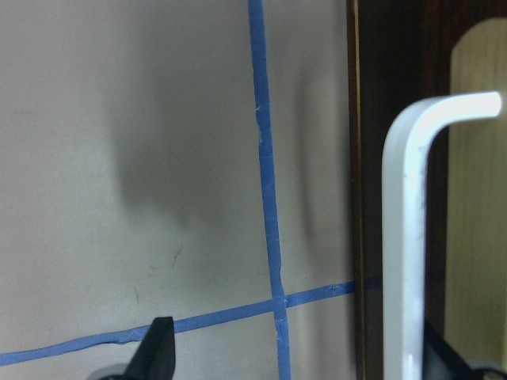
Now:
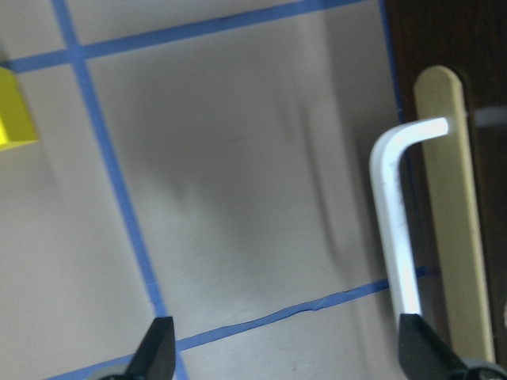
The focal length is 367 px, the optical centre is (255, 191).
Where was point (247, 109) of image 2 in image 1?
[48, 74]
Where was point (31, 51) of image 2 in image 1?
out of view
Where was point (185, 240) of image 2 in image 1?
out of view
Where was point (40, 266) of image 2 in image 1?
out of view
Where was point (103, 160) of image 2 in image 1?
out of view
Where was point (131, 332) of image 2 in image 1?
out of view
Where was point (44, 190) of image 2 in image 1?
out of view
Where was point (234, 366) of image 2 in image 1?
out of view
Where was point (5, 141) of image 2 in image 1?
out of view
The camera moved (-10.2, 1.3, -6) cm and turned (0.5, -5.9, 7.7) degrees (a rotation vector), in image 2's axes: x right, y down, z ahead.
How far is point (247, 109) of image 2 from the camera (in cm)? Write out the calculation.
Same point in image 1: (48, 74)
Lens distortion: small
Without the rotation = (48, 74) rotated by (-0.5, 5.9, -7.7) degrees = (83, 108)
Disparity in x = 83 - 247 = -164 px
Pixels from centre = 83 - 255 = -172 px
Depth = (focal length * move right - pixels from centre * move ahead) / disparity = (367 * (-10.2) - (-172) * (-6)) / (-164) = (-3743.4 - 1032) / (-164) = -4775.4 / (-164) = 29.1 cm
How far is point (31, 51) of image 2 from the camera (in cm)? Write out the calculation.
Same point in image 1: out of view, so can't triangulate
Depth ≈ 26.0 cm
